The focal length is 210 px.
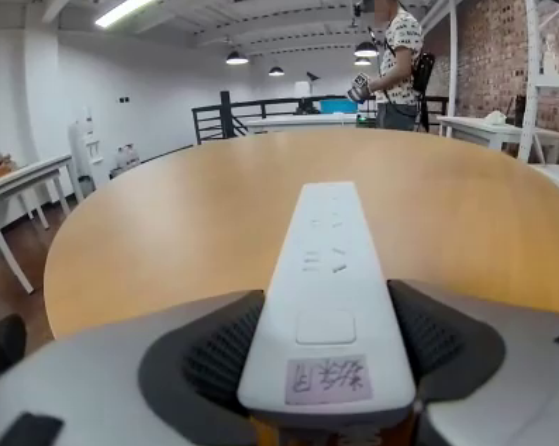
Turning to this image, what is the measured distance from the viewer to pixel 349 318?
0.079 metres

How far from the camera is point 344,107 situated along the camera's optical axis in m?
1.753

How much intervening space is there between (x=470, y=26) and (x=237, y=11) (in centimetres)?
353.2

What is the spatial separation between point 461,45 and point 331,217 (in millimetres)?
3419

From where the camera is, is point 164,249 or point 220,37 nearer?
point 164,249

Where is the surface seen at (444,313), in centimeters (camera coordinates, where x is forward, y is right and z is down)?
(5.6, 5.2, 3.2)

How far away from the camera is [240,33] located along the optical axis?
3058mm

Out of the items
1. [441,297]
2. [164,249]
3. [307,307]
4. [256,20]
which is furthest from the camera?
[256,20]

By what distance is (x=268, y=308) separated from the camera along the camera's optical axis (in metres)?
0.093

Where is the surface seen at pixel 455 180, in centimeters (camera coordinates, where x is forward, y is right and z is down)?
(27.1, 28.6, -6.0)

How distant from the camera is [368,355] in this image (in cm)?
6.3

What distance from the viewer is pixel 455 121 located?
1.069 m

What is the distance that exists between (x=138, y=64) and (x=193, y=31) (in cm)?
142.5

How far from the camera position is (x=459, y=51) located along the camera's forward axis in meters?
1.553

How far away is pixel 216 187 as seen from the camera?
35.4 cm

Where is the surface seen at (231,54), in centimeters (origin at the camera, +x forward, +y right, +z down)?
(320.2, -101.8, -305.4)

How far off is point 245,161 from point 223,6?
153.97 inches

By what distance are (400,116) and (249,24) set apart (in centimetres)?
379.3

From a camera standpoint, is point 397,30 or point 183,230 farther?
point 397,30

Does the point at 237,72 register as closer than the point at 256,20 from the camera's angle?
No

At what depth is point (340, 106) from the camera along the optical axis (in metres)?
1.763

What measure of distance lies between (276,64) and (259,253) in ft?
16.998

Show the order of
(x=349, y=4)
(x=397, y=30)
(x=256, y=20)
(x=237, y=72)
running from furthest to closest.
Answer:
(x=237, y=72) > (x=256, y=20) > (x=349, y=4) > (x=397, y=30)
